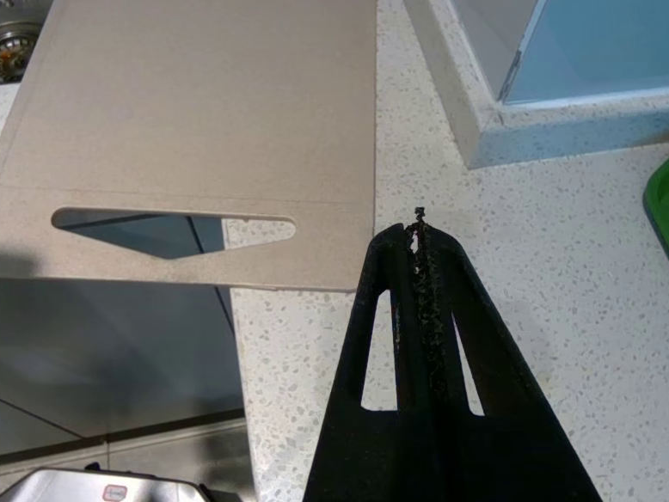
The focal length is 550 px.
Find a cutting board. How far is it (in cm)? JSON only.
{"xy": [192, 112], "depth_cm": 39.9}
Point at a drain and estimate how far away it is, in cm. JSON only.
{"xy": [1, 49], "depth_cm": 68.2}
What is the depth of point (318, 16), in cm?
45.2
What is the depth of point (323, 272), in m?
0.35
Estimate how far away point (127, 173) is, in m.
0.37
